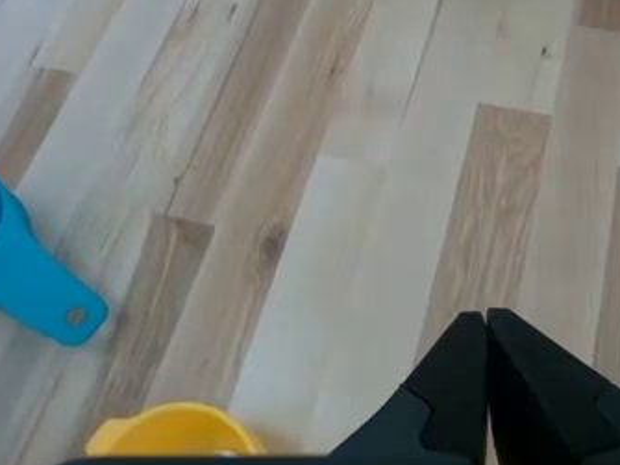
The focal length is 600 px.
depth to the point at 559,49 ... 0.37 meters.
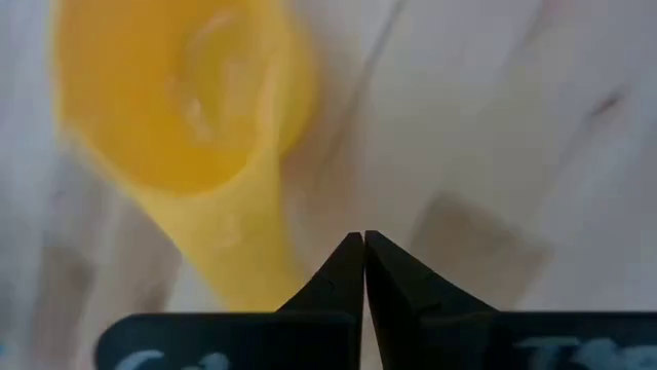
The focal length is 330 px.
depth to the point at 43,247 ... 0.18 meters.
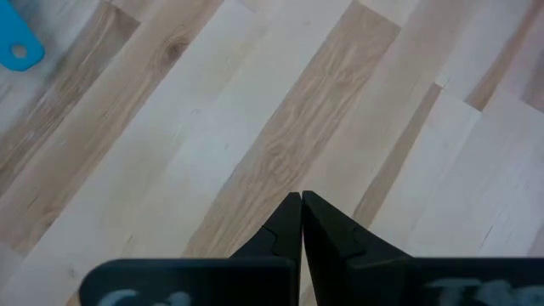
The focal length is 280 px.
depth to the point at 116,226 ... 0.20 meters.
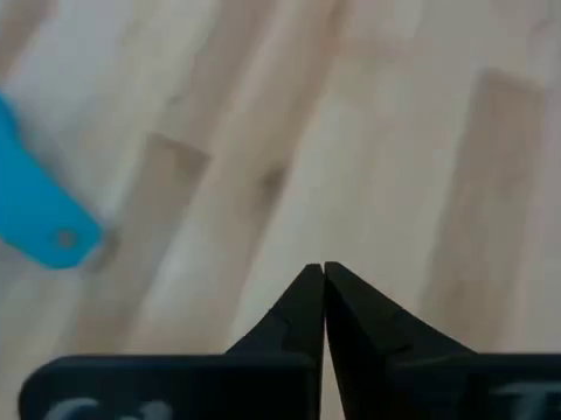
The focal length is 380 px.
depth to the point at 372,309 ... 0.07 meters.
